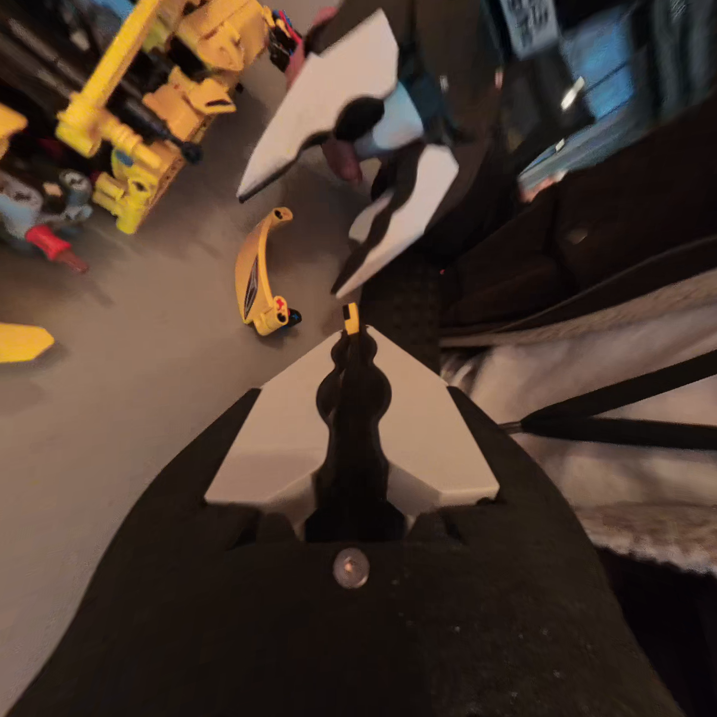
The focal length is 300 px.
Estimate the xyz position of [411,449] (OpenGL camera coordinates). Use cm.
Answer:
(1.3, -2.3, -7.5)

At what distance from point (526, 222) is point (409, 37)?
0.227m

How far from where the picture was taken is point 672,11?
379.4 cm

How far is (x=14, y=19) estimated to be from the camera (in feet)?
0.271

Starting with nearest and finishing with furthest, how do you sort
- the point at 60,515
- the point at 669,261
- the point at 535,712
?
1. the point at 535,712
2. the point at 60,515
3. the point at 669,261

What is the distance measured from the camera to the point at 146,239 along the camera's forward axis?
13.4 centimetres

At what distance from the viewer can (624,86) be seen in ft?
15.862

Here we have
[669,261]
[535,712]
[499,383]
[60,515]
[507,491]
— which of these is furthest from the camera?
[499,383]

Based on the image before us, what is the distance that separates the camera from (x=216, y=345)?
0.470 feet

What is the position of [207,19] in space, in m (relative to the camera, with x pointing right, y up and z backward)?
(-0.068, 0.153, -0.135)

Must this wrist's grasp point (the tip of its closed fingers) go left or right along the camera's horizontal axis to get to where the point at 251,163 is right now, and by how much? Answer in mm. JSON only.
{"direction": "left", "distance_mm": 45}

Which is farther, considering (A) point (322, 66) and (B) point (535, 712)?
(A) point (322, 66)

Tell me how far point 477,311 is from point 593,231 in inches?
4.57

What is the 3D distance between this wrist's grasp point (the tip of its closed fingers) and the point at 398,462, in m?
0.091

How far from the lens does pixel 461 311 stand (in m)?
0.336

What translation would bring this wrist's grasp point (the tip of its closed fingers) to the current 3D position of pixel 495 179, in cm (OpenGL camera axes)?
(14.2, 17.1, -15.8)

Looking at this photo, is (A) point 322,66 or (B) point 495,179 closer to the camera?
(A) point 322,66

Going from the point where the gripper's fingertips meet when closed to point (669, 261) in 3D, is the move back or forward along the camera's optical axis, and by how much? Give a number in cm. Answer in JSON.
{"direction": "forward", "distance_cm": 6.0}

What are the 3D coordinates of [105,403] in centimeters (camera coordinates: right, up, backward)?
(-8.9, -1.6, -10.6)

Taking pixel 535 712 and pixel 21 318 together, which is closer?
pixel 535 712

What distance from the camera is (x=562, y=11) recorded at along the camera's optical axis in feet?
0.424

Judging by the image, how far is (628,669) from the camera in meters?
0.042

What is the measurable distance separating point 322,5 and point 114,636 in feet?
1.895

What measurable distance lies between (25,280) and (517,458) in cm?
16.0

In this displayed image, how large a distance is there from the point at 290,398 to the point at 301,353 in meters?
0.093

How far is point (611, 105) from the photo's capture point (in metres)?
4.892

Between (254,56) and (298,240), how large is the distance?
97mm
